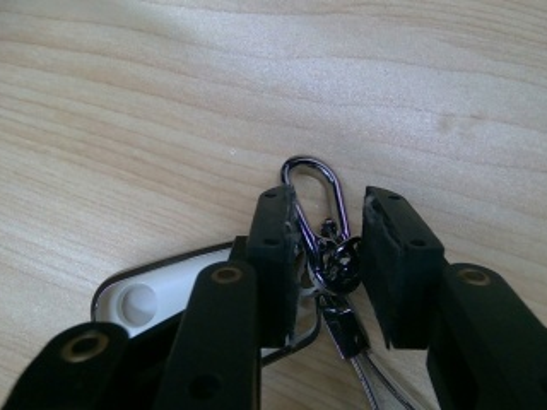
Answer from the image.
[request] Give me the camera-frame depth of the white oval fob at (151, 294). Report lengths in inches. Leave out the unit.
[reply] 4.1
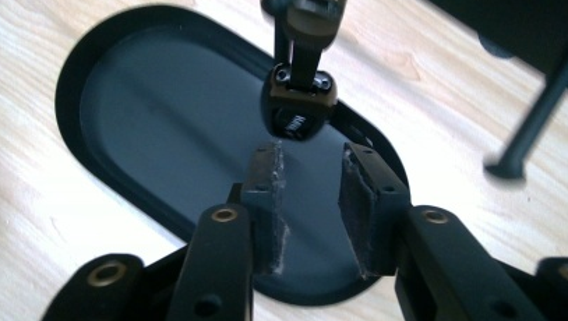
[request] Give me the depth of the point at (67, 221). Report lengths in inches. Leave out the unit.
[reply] 9.6
